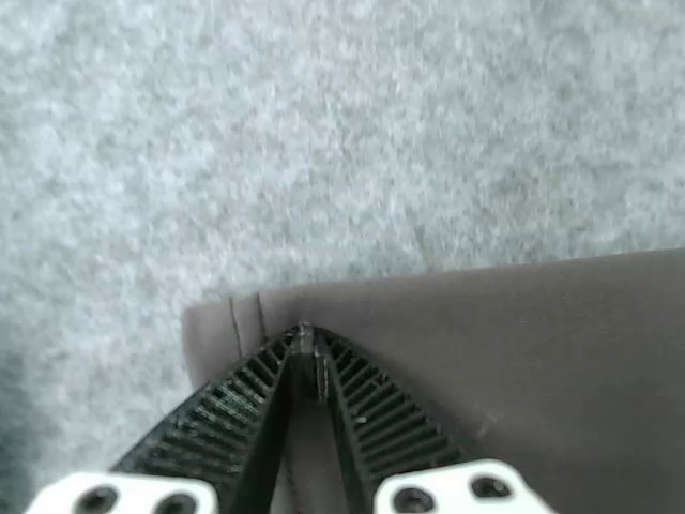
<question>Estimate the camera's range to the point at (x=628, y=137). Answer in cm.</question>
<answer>12.7cm</answer>
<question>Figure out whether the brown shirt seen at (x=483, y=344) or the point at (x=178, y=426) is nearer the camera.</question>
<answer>the point at (x=178, y=426)</answer>
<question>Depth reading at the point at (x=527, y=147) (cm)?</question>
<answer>12.7cm</answer>
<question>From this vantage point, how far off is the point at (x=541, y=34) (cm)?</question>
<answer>12.9cm</answer>
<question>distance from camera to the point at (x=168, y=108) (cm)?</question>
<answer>12.7cm</answer>
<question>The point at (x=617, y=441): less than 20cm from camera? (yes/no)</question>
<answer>yes</answer>
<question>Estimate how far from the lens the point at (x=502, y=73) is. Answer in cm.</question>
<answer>12.8cm</answer>
